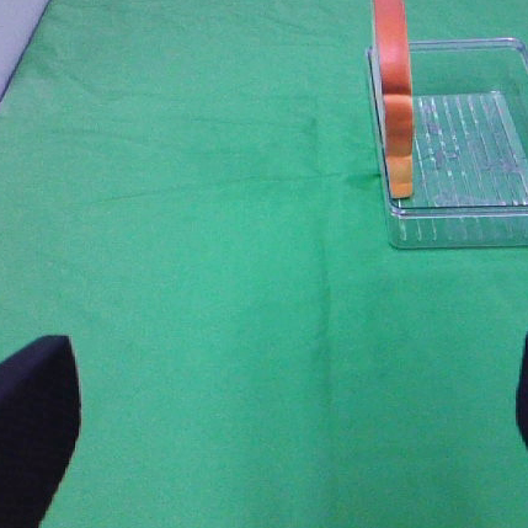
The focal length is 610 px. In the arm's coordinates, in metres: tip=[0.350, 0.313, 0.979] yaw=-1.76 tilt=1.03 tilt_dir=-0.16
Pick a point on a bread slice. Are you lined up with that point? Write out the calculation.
Bread slice: at (390, 31)
Going straight down, the gripper lands: below the picture
Gap right in the picture ≈ 0.058 m
Gap up in the picture ≈ 0.290 m
Picture right, in the arm's axes = (cos(yaw), sin(yaw)) = (cos(-1.76), sin(-1.76)) = (-0.188, -0.982)
Picture up, in the arm's axes = (-sin(yaw), cos(yaw)) = (0.982, -0.188)
Move = gap right · picture right + gap up · picture up = 0.058 · (-0.188, -0.982) + 0.290 · (0.982, -0.188) = (0.274, -0.111) m
Target = tip + move = (0.350, 0.313) + (0.274, -0.111) = (0.624, 0.202) m
Length of the move = √(0.274² + (-0.111)²) = 0.296 m
Lined up (within 0.02 m)? 0.296 ≥ 0.02, so no
